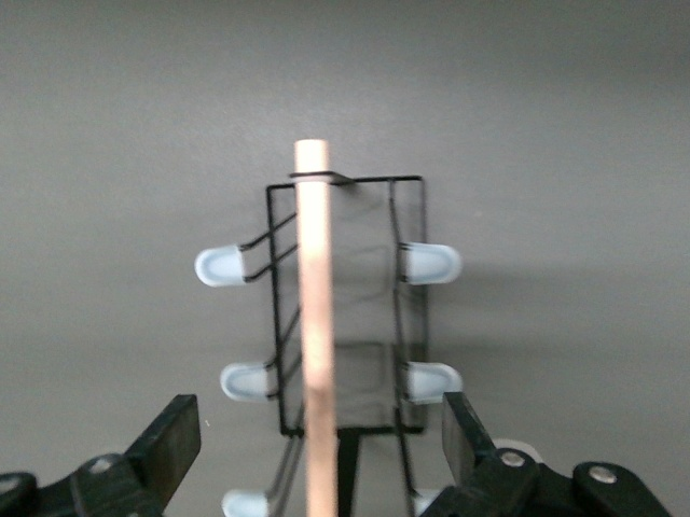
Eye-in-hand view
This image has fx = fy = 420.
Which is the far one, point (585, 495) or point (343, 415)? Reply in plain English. Comparing how far point (585, 495) and point (343, 415) are from the camera, the farther is point (343, 415).
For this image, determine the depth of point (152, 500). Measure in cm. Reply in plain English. The distance from the camera to point (152, 500) is 8.5 cm.
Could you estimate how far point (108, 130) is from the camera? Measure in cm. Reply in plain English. Judging by eye, point (108, 130) is 35.8 cm from the camera.
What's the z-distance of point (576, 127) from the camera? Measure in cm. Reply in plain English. Measured from the camera, point (576, 127) is 33.2 cm away.
